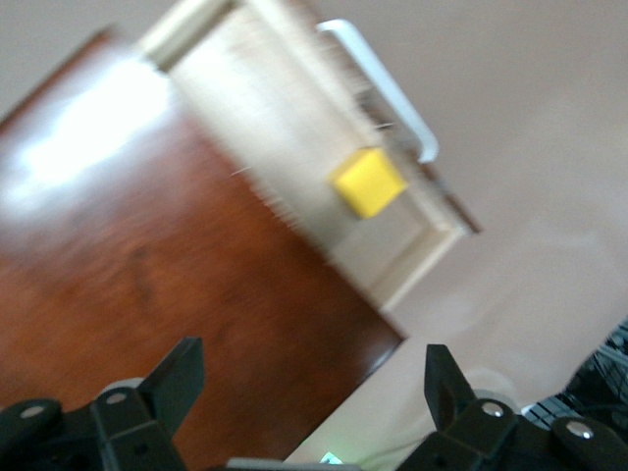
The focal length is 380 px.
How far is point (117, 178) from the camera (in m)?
0.268
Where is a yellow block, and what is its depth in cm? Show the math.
Location: (367, 181)
Opposite edges: (349, 157), (388, 204)
Span in pixels = sqrt((388 - 349)^2 + (204 - 157)^2) = 61 px
Real span: about 6.6 cm
Distance from the camera = focal length * real span / span in pixels = 380 * 6.6 / 61 = 41.1 cm
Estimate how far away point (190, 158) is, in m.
0.279
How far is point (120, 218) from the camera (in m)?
0.274
